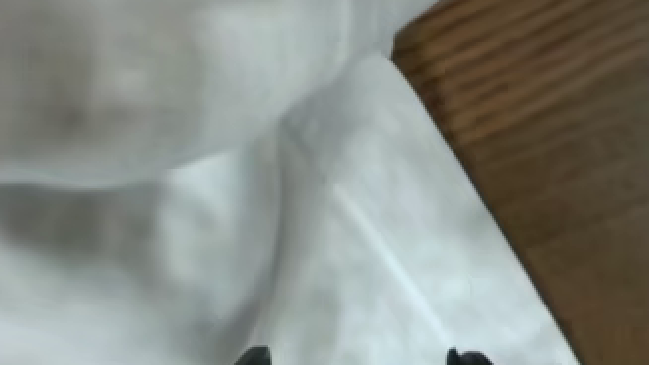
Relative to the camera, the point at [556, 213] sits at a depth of 5.5 inches.
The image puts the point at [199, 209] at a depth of 6.3 inches.
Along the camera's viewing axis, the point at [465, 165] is 5.4 inches out.
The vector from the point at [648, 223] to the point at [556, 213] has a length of 0.8 inches.
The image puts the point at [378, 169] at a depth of 5.8 inches.
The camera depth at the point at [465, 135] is 5.3 inches.
